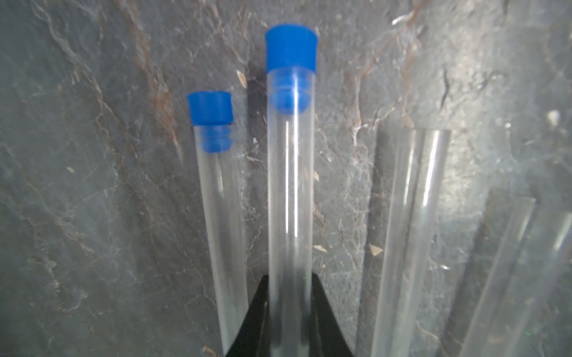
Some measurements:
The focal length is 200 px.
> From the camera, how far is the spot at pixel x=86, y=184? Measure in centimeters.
10.4 centimeters.
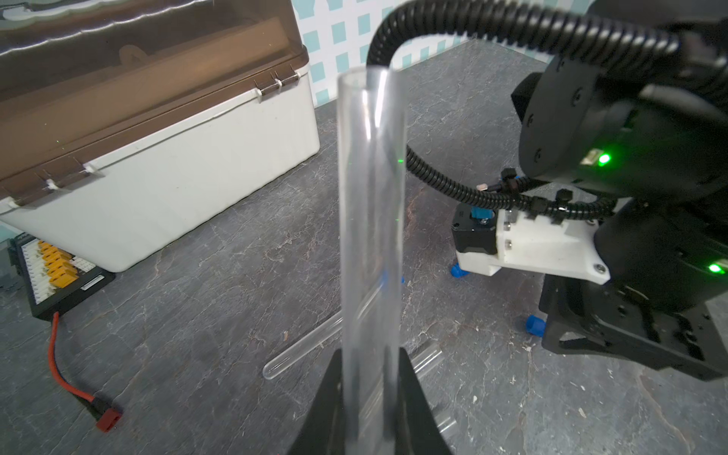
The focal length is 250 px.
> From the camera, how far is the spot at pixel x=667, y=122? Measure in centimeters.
8.4 centimeters.
